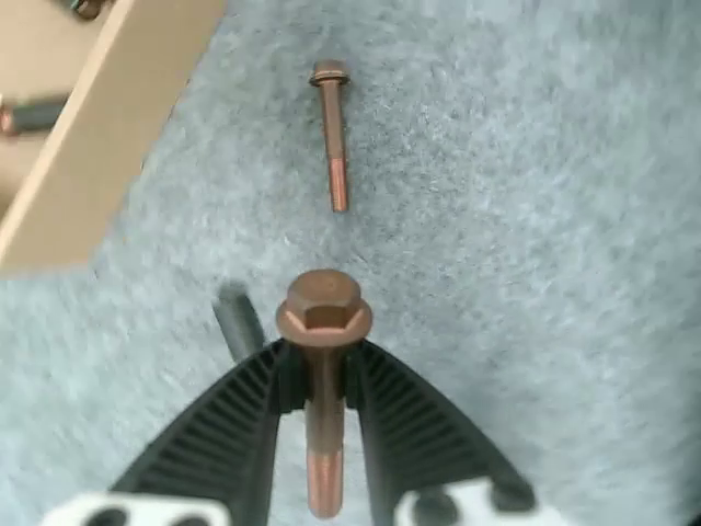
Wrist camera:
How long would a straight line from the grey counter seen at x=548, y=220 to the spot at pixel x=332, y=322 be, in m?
0.175 metres.
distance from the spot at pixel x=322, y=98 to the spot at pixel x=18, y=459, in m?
0.277 metres.
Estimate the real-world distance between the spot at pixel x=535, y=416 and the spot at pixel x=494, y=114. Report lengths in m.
0.156 metres.
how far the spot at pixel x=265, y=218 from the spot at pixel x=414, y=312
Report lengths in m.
0.095 metres.
